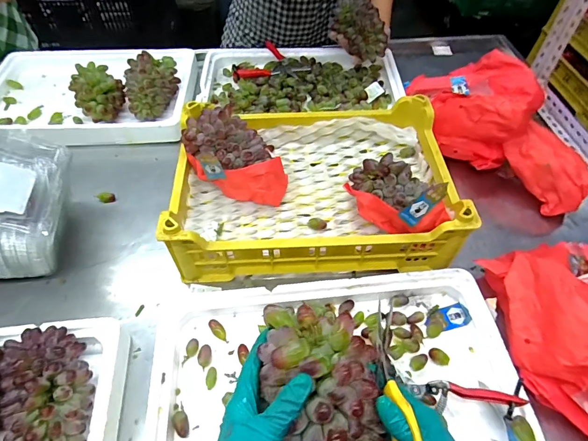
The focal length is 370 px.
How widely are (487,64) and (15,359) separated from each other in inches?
45.49

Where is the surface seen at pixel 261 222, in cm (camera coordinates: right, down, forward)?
(-5.6, 0.4, 64.2)

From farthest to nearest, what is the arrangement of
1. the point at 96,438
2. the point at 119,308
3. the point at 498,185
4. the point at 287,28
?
the point at 287,28 > the point at 498,185 > the point at 119,308 > the point at 96,438

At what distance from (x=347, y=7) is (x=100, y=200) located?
2.405 ft

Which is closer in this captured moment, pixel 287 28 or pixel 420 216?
pixel 420 216

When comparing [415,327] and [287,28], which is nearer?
[415,327]

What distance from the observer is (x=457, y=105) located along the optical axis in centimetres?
74.6

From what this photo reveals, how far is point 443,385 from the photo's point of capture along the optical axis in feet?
1.587

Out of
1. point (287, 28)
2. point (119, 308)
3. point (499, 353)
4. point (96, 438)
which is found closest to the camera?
point (96, 438)

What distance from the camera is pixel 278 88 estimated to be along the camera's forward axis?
2.960 feet

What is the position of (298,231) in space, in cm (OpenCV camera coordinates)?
(0.8, 1.9, 62.1)

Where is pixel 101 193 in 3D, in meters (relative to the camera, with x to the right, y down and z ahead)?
(-0.385, -0.055, 0.736)

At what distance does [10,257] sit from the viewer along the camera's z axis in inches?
22.13

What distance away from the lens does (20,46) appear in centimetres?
109.4

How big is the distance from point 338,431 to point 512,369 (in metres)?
0.342

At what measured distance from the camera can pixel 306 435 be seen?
28.2cm

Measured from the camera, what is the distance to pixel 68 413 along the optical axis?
1.428 feet

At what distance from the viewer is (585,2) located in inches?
32.74

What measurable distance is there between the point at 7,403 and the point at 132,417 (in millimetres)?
147

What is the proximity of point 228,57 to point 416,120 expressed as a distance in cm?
57.9

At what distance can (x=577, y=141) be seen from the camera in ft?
2.818

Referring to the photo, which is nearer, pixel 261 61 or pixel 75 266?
pixel 75 266

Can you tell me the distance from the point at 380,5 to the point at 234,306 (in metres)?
0.931
